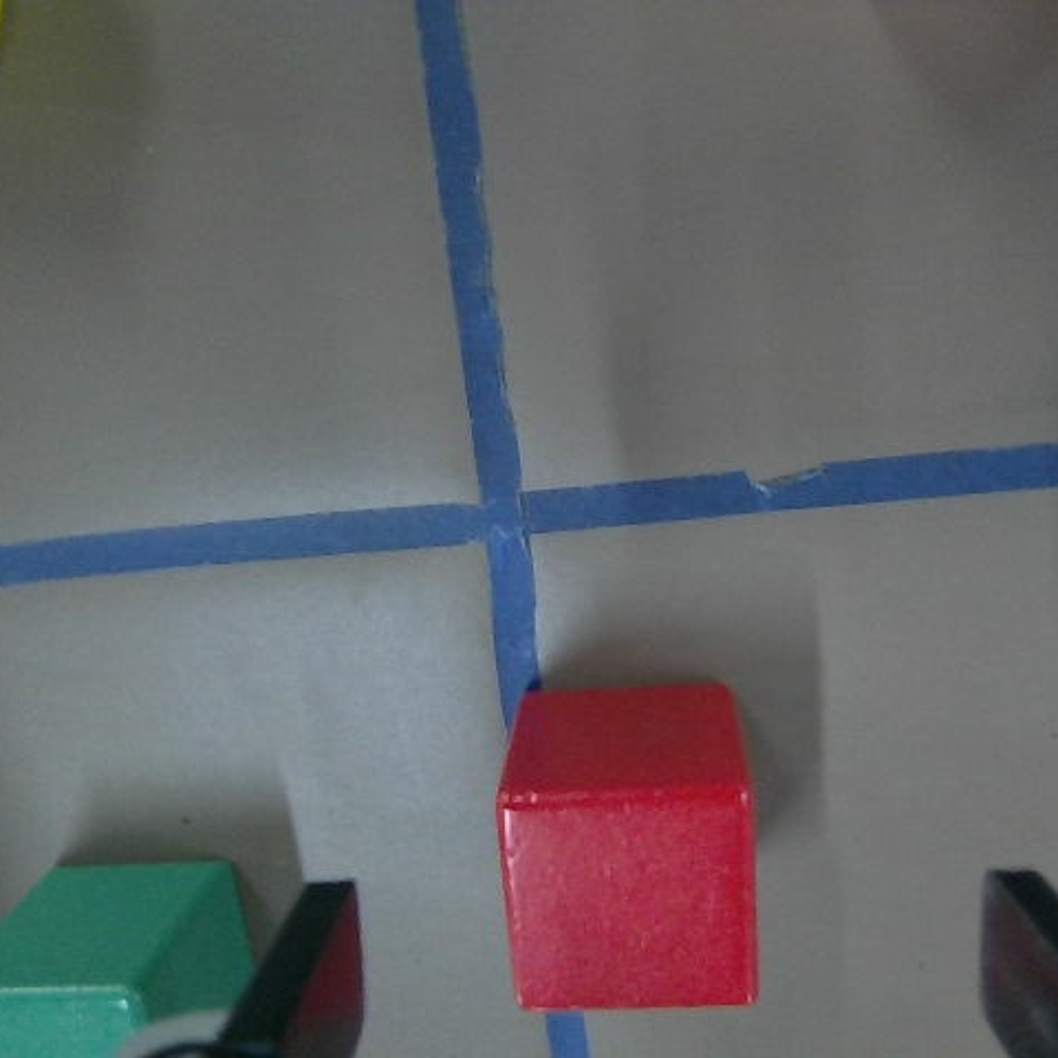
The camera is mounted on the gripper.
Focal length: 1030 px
Question: is the red block thinner than 2 centimeters across
(Y/N)
Answer: N

Question: Tell me how far into the scene the red block sits, measured from the camera. Reply in plain English.
Answer: Approximately 19.3 centimeters.

